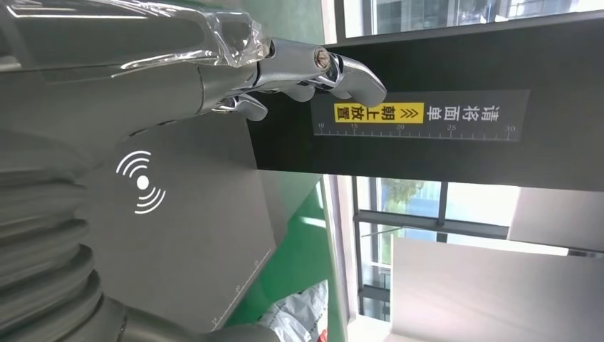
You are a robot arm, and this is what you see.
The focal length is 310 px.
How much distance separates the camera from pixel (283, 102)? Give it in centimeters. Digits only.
36.0
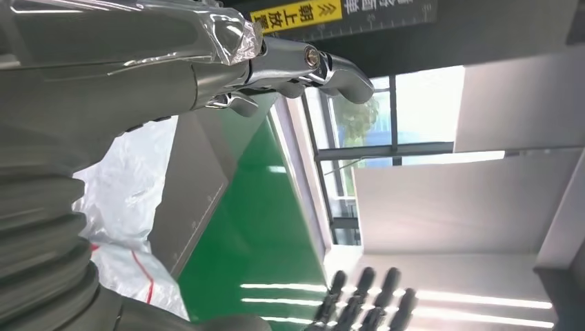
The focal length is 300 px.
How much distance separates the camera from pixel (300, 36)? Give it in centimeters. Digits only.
30.4
